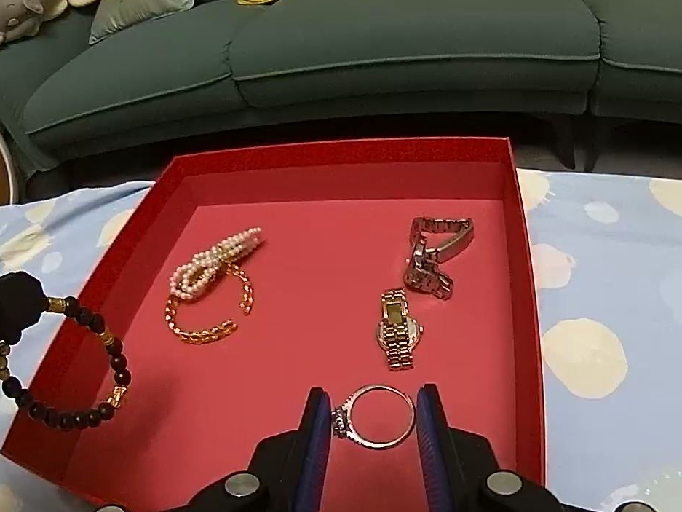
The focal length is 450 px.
If the red tray at pixel (528, 276) were slid straight up to the top edge of the photo, would it still be in the right half?
a. yes
b. no
Answer: a
Drag the red tray at pixel (528, 276) horizontally toward the nearest side edge of the frame. Which of its sides is at the back, right or left?
a. left
b. right
Answer: a
